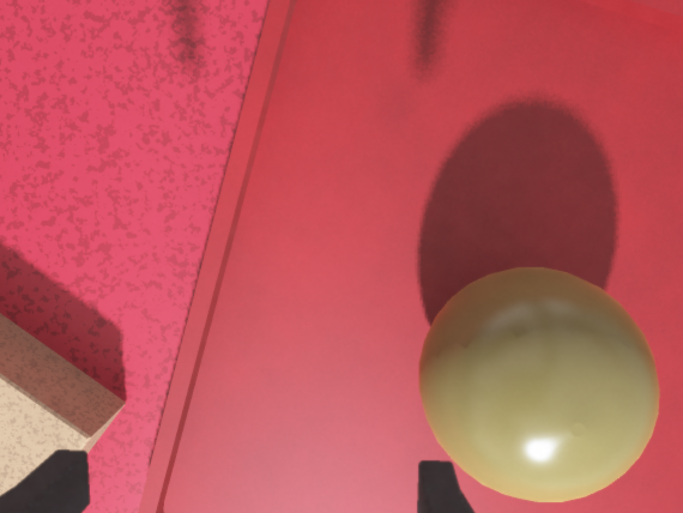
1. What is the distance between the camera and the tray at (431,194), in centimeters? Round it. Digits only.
19
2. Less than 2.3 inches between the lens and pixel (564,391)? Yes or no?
No
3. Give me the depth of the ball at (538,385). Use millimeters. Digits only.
129
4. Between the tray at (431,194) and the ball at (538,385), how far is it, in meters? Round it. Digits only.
0.08
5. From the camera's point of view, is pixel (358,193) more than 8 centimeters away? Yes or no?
Yes
